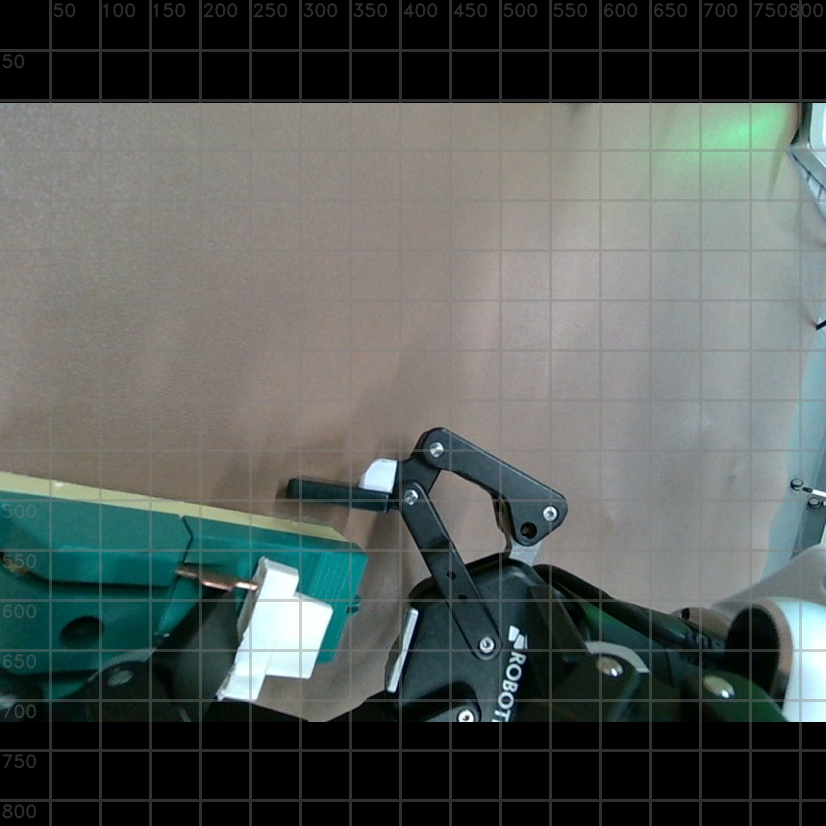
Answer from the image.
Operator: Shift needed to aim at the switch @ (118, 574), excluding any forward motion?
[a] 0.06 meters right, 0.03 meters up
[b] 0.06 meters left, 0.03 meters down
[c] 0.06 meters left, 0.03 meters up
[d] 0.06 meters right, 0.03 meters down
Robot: c
